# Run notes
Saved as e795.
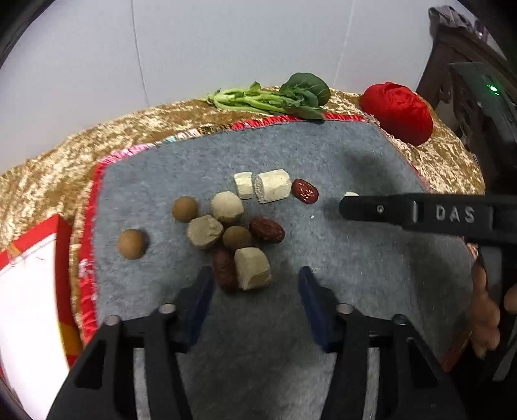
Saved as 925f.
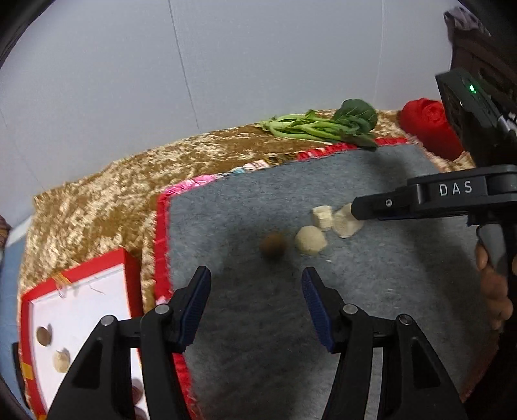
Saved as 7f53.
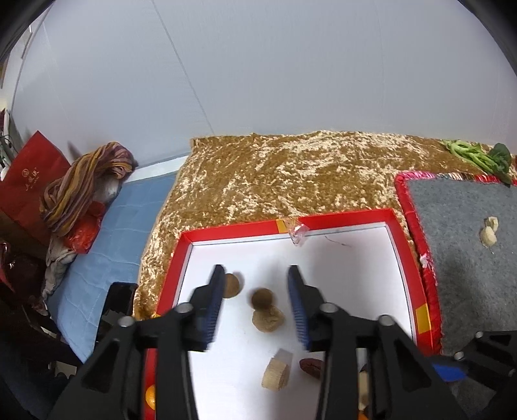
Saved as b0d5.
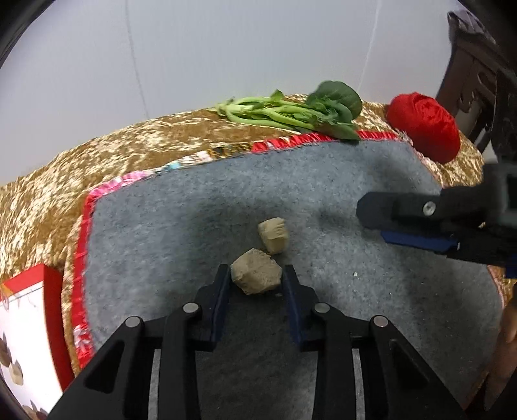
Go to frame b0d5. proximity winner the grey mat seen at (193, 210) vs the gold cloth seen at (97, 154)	grey mat
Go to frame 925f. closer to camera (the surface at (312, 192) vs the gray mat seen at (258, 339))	gray mat seen at (258, 339)
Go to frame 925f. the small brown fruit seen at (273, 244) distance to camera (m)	0.16
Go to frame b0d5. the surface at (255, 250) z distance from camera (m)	0.12
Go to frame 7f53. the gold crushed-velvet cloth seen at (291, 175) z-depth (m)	0.28
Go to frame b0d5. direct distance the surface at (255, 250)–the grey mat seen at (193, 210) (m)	0.06
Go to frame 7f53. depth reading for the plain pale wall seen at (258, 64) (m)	0.26
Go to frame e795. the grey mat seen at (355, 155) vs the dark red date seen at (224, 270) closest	dark red date
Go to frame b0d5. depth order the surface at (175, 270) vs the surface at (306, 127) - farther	surface at (306, 127)
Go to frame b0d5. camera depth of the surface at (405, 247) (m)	0.15
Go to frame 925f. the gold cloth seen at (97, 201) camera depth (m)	0.23
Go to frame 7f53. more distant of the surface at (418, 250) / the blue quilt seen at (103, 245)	blue quilt seen at (103, 245)
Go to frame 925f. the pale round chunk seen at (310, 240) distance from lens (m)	0.16
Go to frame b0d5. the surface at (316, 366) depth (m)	0.10
